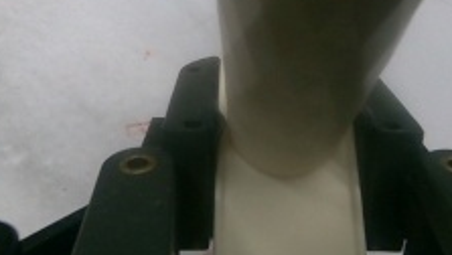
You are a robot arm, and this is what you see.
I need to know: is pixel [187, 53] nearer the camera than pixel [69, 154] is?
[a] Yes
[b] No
b
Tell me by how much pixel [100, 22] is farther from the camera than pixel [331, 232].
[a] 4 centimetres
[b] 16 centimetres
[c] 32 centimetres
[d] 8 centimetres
b
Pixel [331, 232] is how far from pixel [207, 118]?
3 centimetres
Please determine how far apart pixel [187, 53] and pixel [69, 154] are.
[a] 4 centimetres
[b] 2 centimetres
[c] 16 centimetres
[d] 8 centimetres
d
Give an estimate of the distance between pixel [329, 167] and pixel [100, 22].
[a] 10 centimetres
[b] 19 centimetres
b
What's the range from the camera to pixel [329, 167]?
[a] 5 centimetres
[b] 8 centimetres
b
